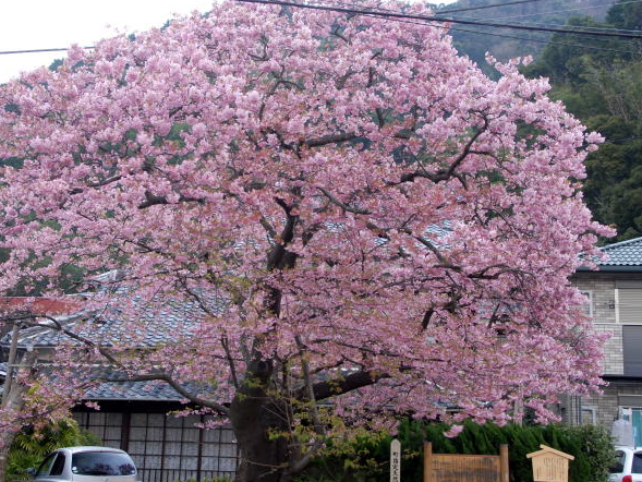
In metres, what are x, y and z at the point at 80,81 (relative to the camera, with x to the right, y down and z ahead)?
(-3.59, -2.38, 11.83)

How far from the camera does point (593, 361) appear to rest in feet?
44.7

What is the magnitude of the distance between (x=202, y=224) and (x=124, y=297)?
321 cm

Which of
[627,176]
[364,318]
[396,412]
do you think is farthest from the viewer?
[627,176]

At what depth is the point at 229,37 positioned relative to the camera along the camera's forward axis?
42.5ft

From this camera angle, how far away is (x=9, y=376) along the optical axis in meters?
14.8

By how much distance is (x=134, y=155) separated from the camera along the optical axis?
428 inches

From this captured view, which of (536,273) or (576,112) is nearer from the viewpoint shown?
(536,273)

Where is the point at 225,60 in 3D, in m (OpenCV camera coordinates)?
(-1.56, -2.94, 12.96)

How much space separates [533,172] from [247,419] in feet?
19.2

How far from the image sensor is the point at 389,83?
1269cm

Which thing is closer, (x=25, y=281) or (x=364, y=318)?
(x=364, y=318)

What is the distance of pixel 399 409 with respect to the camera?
1242 centimetres

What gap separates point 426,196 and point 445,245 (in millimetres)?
1214

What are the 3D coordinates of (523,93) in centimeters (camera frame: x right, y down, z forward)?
(285, -208, 1128)

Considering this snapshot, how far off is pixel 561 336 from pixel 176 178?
6.92 meters

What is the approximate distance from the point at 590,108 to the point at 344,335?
35.8 meters

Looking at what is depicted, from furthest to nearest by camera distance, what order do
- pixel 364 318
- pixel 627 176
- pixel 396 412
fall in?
pixel 627 176 → pixel 396 412 → pixel 364 318

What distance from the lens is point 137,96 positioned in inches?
422

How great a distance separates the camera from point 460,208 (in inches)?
474

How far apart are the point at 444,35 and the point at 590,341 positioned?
18.8 feet

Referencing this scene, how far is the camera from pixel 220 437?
61.8ft
